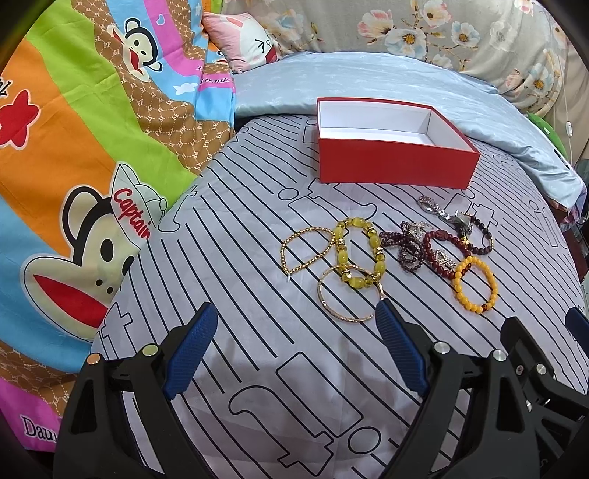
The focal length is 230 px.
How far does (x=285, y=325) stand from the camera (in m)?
0.186

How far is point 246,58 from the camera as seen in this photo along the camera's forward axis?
2.314 feet

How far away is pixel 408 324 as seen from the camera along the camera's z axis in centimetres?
8.6

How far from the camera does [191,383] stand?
0.501 feet

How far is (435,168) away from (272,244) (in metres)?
0.230

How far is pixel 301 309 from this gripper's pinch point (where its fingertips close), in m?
0.069

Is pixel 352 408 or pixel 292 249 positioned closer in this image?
pixel 352 408

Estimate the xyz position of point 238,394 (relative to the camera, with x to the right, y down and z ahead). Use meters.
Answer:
(-0.046, 0.126, 0.149)

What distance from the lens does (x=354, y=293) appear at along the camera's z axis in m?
0.198

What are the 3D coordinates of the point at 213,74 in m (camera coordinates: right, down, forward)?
(-0.249, -0.508, 0.529)

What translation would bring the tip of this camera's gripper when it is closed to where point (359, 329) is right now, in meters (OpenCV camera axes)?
(0.055, 0.042, 0.046)

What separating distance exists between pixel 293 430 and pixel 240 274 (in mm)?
154

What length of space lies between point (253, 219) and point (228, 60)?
0.865 m

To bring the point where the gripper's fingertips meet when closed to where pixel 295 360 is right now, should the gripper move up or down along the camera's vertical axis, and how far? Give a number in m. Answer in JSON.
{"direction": "down", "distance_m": 0.063}

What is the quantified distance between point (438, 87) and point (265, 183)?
781 millimetres

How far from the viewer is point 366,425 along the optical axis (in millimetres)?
124

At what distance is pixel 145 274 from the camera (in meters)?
0.218

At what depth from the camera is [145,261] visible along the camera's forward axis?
22.9 centimetres

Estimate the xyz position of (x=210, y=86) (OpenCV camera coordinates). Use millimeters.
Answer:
(-225, -409, 475)

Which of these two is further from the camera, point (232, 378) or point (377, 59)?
point (377, 59)

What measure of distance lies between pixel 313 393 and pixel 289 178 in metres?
0.259

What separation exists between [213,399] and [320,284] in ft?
0.468

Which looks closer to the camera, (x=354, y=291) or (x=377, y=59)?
(x=354, y=291)

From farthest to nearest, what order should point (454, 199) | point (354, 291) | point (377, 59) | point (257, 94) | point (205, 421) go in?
point (377, 59) > point (257, 94) > point (454, 199) > point (354, 291) > point (205, 421)

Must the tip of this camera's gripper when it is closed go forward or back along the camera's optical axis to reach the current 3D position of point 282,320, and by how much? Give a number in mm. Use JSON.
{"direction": "forward", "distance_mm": 58}

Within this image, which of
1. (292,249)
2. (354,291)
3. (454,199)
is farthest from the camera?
(454,199)

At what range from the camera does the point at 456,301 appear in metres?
0.175
